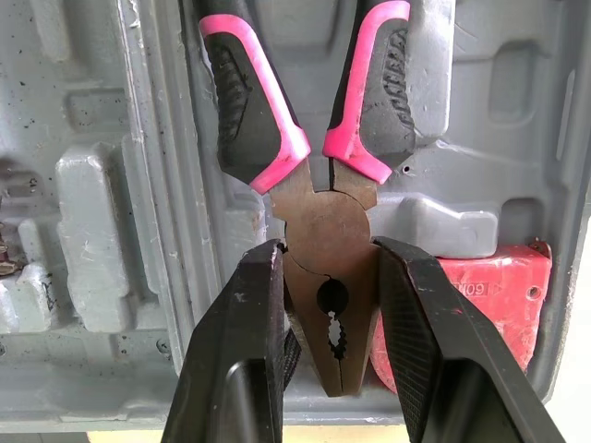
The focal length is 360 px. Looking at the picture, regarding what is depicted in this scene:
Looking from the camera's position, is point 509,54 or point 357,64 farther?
point 509,54

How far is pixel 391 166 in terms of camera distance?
8.8 centimetres

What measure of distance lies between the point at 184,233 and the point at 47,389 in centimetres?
9.2

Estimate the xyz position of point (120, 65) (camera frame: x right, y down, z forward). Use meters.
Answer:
(-0.049, -0.044, 0.100)

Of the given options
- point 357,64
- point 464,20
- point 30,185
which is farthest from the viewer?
point 30,185

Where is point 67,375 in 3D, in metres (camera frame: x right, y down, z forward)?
(-0.091, 0.060, 0.145)

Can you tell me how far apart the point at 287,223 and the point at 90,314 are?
8.7cm

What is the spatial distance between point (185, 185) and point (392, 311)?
0.239ft

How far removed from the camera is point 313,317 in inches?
3.59

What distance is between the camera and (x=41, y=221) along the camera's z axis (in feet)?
0.423

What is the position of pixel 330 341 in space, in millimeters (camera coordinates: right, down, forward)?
(9, 30, 94)

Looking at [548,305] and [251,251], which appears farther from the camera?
[548,305]

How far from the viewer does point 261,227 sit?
0.409 ft

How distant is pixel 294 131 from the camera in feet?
0.277

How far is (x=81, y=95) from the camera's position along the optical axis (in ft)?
0.376

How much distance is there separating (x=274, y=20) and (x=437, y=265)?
8.3cm

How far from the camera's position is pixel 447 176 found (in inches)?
4.65

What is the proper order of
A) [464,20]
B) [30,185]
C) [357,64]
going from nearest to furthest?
[357,64] → [464,20] → [30,185]

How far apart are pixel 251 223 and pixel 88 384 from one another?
95 mm

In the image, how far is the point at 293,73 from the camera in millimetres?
113

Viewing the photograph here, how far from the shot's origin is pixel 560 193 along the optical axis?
113 mm

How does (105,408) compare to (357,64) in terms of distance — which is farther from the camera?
(105,408)
